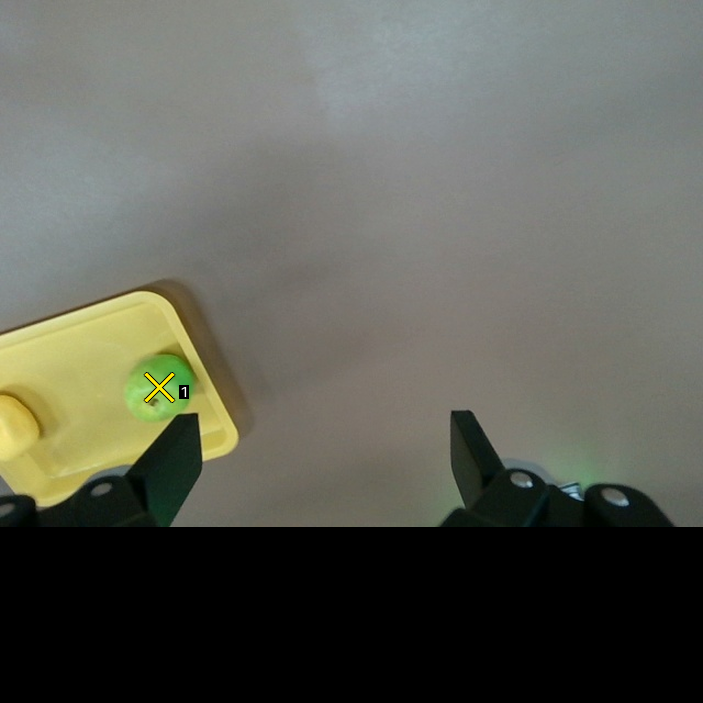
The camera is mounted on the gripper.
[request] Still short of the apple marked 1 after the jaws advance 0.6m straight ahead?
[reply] No.
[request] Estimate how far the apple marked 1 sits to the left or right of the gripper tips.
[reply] 0.222m to the left.
